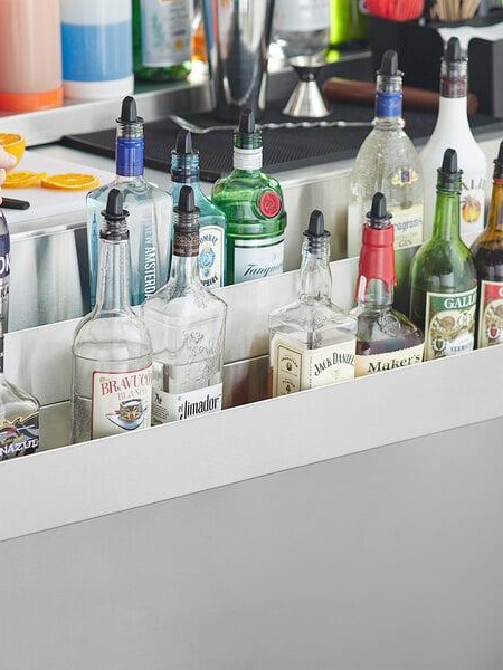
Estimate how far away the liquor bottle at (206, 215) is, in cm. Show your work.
Edges: (174, 148), (224, 282)
Actual span ≈ 15.6 cm
Apparent span = √((224 - 174)² + (282 - 148)²) = 143 px
Focal length ≈ 2990 px
Depth = focal length · actual span / apparent span = 2990 · 15.6 / 143 = 326.2 cm
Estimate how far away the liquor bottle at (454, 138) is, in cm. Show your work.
Edges: (461, 49), (461, 238)
Actual span ≈ 21.8 cm
Apparent span = 238 - 49 = 189 px
Depth = focal length · actual span / apparent span = 2990 · 21.8 / 189 = 344.9 cm
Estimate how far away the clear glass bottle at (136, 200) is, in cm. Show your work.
Edges: (127, 95), (133, 305)
Actual span ≈ 22.7 cm
Apparent span = √((133 - 127)² + (305 - 95)²) = 210 px
Depth = focal length · actual span / apparent span = 2990 · 22.7 / 210 = 323.2 cm
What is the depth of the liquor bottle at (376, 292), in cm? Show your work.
Edges: (378, 191), (384, 371)
Actual span ≈ 19.5 cm
Apparent span = √((384 - 378)² + (371 - 191)²) = 180 px
Depth = focal length · actual span / apparent span = 2990 · 19.5 / 180 = 323.9 cm
